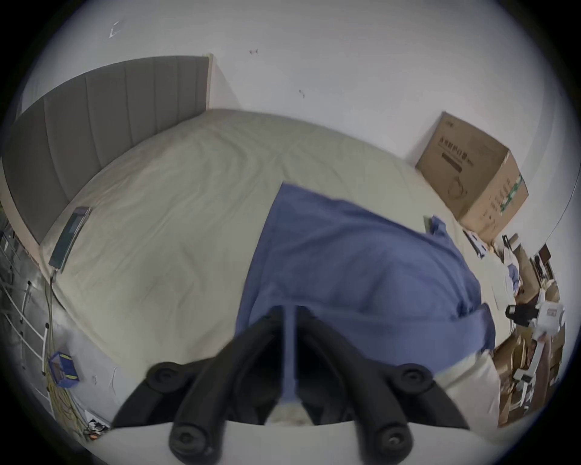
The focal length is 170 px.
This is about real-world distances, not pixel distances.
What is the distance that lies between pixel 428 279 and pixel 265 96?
1159 millimetres

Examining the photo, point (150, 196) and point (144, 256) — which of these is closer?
point (144, 256)

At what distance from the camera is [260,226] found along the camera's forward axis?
0.29 meters

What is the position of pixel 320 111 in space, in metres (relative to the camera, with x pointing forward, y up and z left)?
(0.864, 0.735, -0.180)

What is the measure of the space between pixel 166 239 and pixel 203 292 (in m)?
0.11

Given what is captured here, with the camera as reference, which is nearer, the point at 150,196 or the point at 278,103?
the point at 150,196

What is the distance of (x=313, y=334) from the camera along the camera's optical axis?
7.3cm

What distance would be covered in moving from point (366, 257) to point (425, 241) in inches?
9.52

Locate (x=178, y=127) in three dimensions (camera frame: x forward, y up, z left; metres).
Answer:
(0.546, 0.454, 0.483)

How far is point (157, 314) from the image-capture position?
0.15 meters

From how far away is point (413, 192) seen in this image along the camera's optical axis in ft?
1.97

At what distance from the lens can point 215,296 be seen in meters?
0.19

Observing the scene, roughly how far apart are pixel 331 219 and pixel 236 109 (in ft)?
3.37

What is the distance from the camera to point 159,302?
0.17 metres

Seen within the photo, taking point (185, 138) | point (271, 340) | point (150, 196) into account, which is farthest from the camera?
point (185, 138)

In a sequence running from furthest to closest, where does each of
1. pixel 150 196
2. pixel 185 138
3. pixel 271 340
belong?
1. pixel 185 138
2. pixel 150 196
3. pixel 271 340

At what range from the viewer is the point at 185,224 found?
0.25 metres

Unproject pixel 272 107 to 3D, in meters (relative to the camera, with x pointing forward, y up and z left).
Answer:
(0.867, 0.769, 0.114)

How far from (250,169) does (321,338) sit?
0.40 metres

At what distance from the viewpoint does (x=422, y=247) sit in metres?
0.36

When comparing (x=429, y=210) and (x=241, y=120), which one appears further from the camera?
(x=241, y=120)

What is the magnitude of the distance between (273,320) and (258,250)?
0.17 metres

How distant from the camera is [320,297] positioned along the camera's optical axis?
22.7 cm
